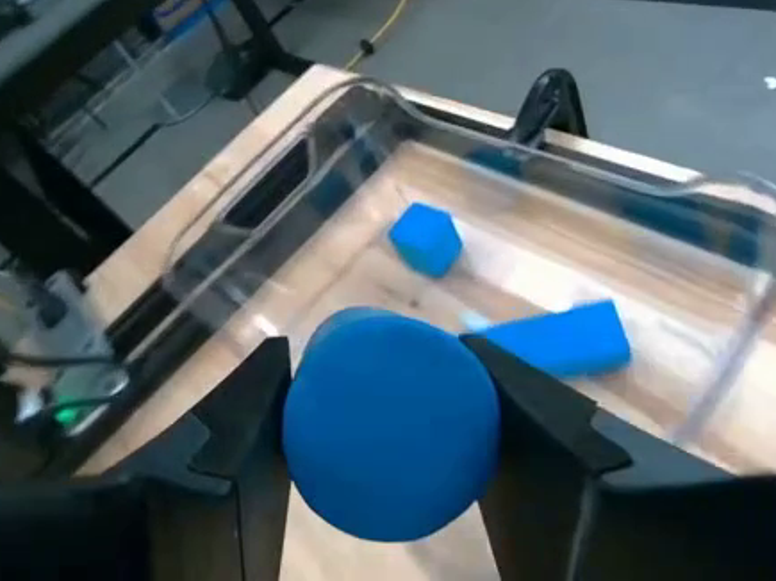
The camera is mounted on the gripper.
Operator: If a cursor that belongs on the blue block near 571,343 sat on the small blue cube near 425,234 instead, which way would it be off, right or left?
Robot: left
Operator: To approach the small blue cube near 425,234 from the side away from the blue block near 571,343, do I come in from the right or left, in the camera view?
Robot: left
